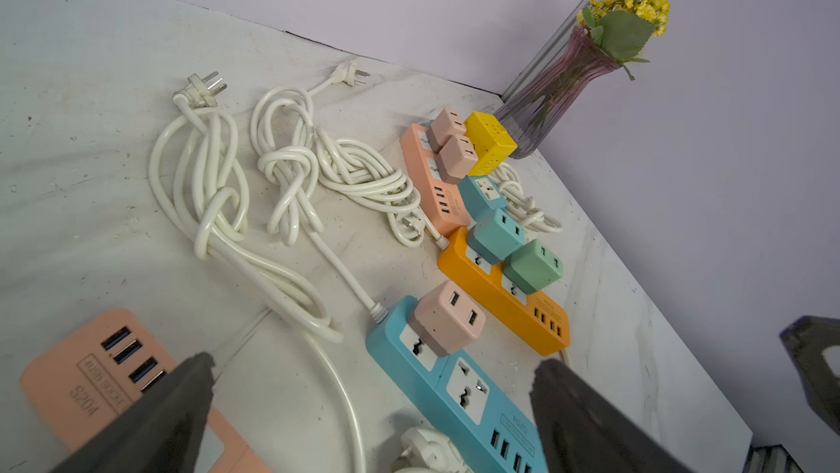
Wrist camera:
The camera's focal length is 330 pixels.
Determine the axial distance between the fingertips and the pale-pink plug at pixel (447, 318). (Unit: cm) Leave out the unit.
12.5
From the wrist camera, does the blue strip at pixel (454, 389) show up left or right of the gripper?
right
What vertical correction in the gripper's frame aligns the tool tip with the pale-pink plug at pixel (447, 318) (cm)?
11.2 down
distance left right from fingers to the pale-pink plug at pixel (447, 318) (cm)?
5.4 right
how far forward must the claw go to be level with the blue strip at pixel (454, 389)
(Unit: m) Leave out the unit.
0.105
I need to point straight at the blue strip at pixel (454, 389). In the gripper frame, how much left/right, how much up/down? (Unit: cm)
6.0 right, 16.2 down
